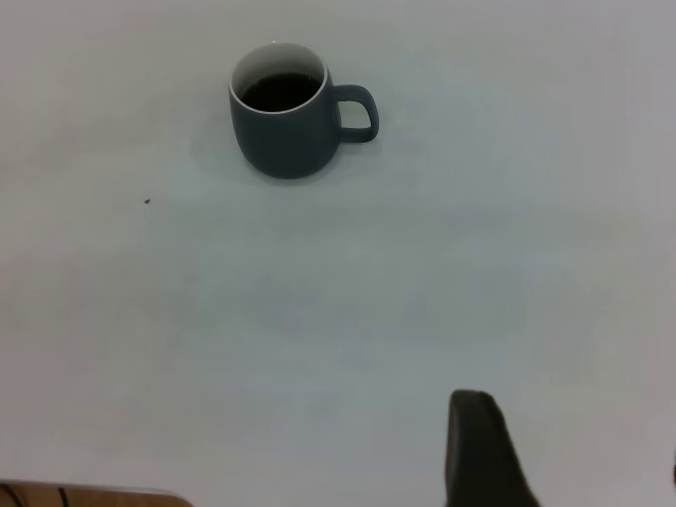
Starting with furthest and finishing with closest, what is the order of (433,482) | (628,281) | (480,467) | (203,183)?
1. (203,183)
2. (628,281)
3. (433,482)
4. (480,467)

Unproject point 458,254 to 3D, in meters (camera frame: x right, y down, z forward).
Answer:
(0.105, -0.004, 0.531)

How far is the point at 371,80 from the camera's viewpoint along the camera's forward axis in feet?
2.061

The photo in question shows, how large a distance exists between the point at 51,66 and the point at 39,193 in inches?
6.21

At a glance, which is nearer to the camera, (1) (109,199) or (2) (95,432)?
(2) (95,432)

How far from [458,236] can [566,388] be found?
5.78 inches

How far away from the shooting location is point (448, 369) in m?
0.484

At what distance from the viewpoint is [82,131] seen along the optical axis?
611 millimetres

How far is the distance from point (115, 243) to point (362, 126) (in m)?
0.245

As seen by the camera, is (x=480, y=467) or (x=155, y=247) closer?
(x=480, y=467)

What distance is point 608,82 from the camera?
61.3 centimetres

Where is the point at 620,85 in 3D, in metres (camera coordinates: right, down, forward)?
(0.272, -0.164, 0.611)

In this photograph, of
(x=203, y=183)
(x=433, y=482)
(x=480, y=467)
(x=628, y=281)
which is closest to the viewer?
(x=480, y=467)

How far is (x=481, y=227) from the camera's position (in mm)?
542

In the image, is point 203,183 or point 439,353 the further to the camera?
point 203,183

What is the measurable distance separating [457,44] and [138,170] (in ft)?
1.098

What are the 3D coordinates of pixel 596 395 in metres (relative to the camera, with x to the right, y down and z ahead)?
(0.191, 0.099, 0.469)

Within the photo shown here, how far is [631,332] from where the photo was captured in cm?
49.2

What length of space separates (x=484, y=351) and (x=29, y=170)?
0.432 m

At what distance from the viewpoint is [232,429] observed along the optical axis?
468 mm

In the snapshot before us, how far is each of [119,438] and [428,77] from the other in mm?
425

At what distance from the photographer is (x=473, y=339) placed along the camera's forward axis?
49.4cm

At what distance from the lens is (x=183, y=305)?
0.519 m
